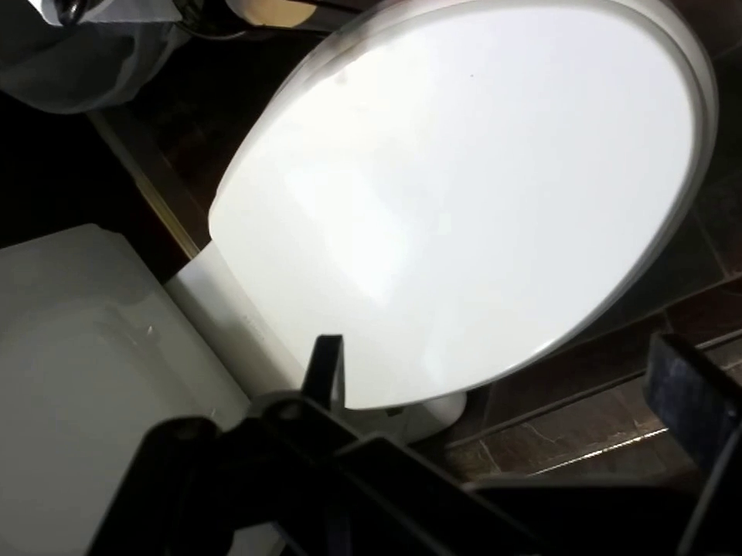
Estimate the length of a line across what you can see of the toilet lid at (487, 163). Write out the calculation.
Actual span: about 43.5 cm
Endpoints: (257, 308), (675, 46)
Span in pixels = sqrt((675 - 257)^2 + (308 - 46)^2) = 493 px
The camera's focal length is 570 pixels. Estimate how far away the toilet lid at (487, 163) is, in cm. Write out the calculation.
Distance = focal length * actual span / span in pixels = 570 * 43.5 / 493 = 50.3 cm
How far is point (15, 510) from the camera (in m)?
0.431
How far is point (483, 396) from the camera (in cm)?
94.9
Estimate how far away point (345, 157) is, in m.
0.505
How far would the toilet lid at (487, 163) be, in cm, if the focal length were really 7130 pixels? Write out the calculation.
Distance = focal length * actual span / span in pixels = 7130 * 43.5 / 493 = 629.1 cm
